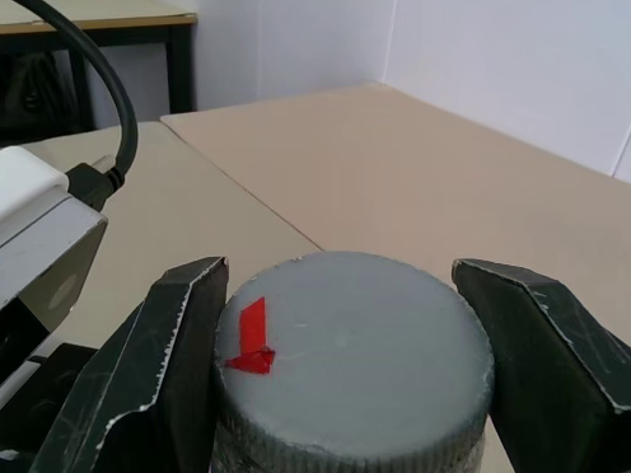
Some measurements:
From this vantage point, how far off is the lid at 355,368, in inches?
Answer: Approximately 3 inches.
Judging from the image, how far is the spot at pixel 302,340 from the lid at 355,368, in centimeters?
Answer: About 1 centimeter, straight-line.
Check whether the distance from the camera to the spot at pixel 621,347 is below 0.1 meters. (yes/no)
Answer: yes
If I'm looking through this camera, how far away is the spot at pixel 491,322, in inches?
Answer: About 3 inches.
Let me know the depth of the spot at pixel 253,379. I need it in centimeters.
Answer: Estimated at 8 centimeters.
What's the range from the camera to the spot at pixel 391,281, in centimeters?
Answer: About 9 centimeters.
